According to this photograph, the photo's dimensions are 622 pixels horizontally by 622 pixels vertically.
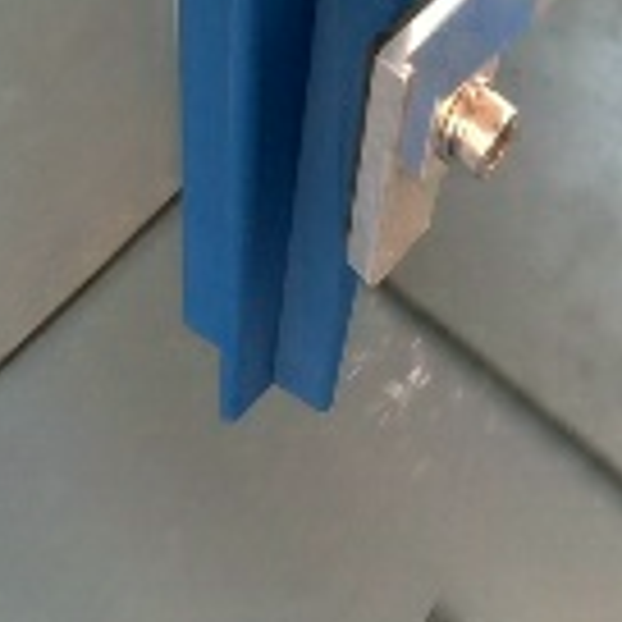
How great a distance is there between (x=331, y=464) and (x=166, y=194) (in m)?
0.17

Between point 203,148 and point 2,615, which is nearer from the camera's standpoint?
point 203,148

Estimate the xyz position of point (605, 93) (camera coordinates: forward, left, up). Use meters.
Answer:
(0.388, -0.155, 0.086)

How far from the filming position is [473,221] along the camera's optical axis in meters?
0.41

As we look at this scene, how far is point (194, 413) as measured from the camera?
39.9 cm

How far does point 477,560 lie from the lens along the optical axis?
36.7cm

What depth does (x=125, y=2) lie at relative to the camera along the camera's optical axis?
0.44 m

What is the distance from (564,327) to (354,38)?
0.988ft

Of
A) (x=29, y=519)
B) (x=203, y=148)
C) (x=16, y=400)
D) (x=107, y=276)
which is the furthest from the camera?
(x=107, y=276)

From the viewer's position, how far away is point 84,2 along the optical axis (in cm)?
42.5

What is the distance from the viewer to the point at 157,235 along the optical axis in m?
0.46

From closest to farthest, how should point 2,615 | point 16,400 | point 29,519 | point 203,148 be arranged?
point 203,148 → point 2,615 → point 29,519 → point 16,400

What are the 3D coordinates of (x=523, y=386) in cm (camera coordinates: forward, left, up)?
(40.3, -11.5, -3.1)

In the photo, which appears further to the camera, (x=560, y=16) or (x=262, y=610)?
(x=560, y=16)

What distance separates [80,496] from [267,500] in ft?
0.33

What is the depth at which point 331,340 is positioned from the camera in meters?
0.17

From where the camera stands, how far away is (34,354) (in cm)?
41.1

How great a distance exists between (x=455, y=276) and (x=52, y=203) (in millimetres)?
239

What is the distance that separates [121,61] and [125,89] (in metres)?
0.01

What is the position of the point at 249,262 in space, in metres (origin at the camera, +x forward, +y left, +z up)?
(0.152, 0.013, 0.008)

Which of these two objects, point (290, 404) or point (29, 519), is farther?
point (290, 404)

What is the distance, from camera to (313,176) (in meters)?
0.15

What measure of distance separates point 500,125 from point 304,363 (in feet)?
0.26
